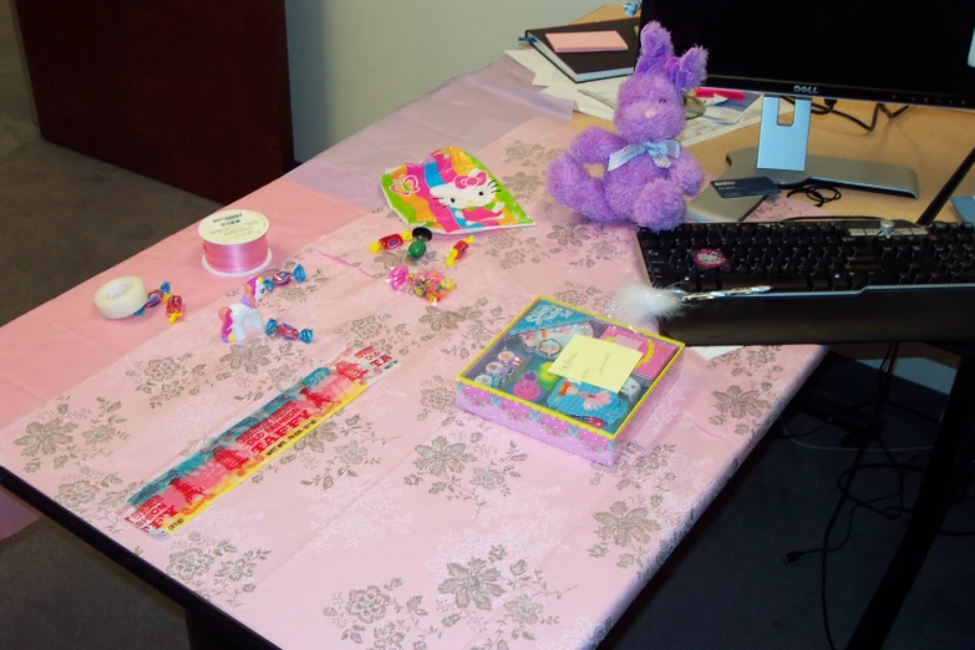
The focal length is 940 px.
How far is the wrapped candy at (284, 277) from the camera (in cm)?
114.9
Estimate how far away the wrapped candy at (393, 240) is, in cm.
121.6
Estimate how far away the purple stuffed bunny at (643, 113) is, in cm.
119.3
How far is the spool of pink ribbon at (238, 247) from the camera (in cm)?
115.9
